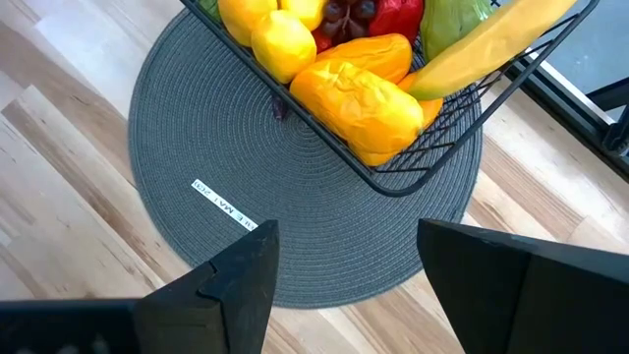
Operator: what is distance between the spot at (340, 250) and the spot at (466, 109)
Answer in cm.
Robot: 19.8
Operator: depth of the spot at (308, 180)
Answer in cm.
Robot: 33.4
Operator: The spot at (466, 109) — depth? Answer in cm.
Robot: 33.6
Operator: What depth would a depth sensor at the camera report for the spot at (203, 151)? Answer in cm.
Robot: 33.5
Operator: Taking depth into account, what's the distance between the spot at (262, 105) and the spot at (416, 302)? Answer in cm.
Robot: 25.9
Operator: Estimate, in the real 3D scene, the distance from the spot at (100, 29) to the spot at (203, 151). Answer in cm.
Robot: 18.3
Operator: Give the depth of the spot at (262, 105) relative to the camera. Answer in cm.
Robot: 34.2
